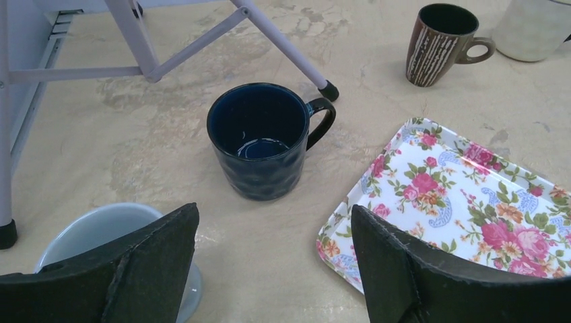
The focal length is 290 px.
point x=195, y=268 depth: 0.255 meters
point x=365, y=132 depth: 0.347 meters
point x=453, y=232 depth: 0.277 meters
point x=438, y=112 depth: 0.366 meters
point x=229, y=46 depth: 0.436 meters
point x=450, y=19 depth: 0.350 meters
